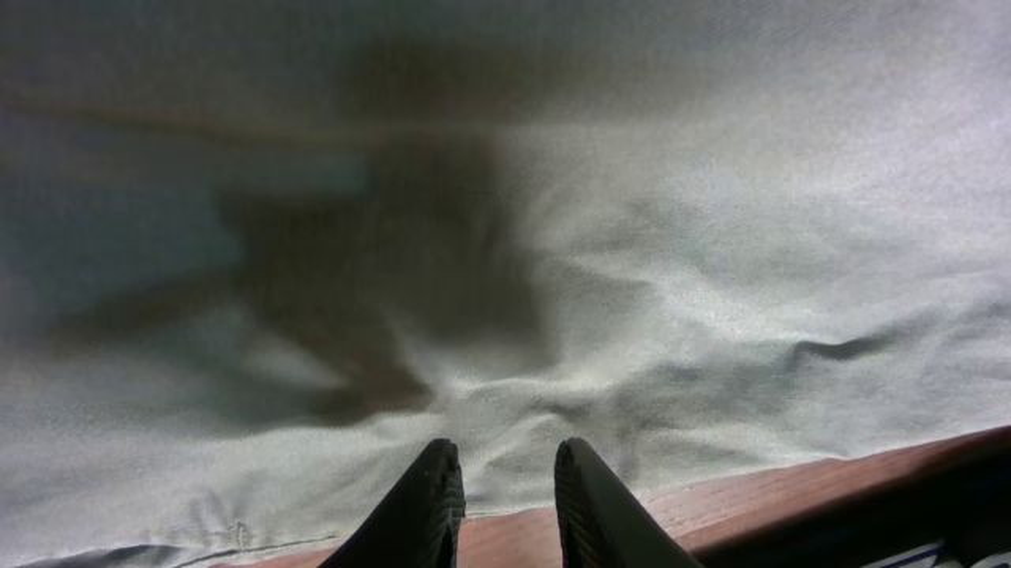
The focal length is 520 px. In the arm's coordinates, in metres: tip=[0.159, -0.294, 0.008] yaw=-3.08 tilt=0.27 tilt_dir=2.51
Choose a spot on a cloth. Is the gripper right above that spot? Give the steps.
Cloth: pixel (503, 226)
Going straight down, the gripper lands at: (490, 404)
Gap right in the picture ~ 0.003 m
Gap up in the picture ~ 0.041 m
Picture right, in the arm's axes = (cos(yaw), sin(yaw)) = (cos(-3.08), sin(-3.08)) = (-0.998, -0.062)
Picture up, in the arm's axes = (-sin(yaw), cos(yaw)) = (0.062, -0.998)
Move = gap right * picture right + gap up * picture up = 0.003 * (-0.998, -0.062) + 0.041 * (0.062, -0.998) = (0.000, -0.041) m
Goal = tip + move = (0.159, -0.294) + (0.000, -0.041) = (0.159, -0.335) m
Length of the move = sqrt(0.000**2 + (-0.041)**2) = 0.041 m
Lined up (within 0.02 m)? 0.041 >= 0.02, so no
